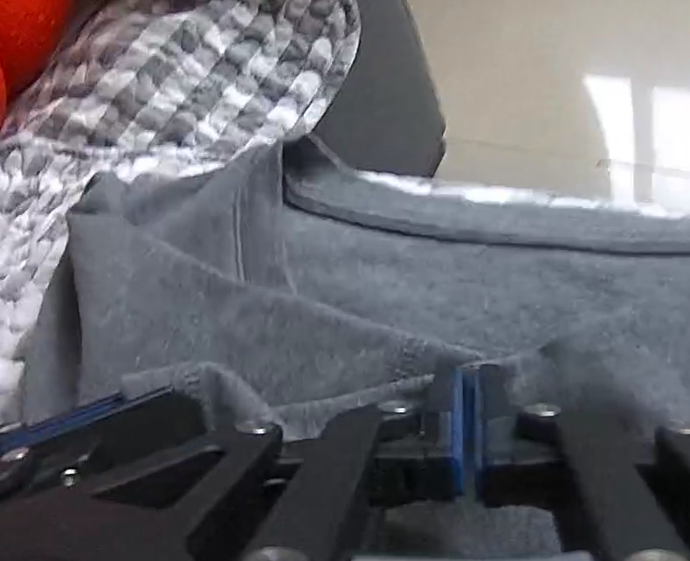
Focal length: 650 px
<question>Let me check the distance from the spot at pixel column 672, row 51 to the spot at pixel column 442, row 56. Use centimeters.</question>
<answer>34.0 centimeters</answer>
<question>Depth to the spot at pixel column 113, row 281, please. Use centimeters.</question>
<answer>21.1 centimeters</answer>
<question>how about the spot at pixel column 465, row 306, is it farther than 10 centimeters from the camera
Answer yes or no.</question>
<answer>yes</answer>
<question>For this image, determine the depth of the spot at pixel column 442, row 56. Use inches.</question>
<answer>36.2 inches</answer>
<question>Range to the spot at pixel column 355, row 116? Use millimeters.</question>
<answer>574 millimeters</answer>
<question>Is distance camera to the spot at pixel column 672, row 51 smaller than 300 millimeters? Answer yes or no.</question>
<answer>no</answer>
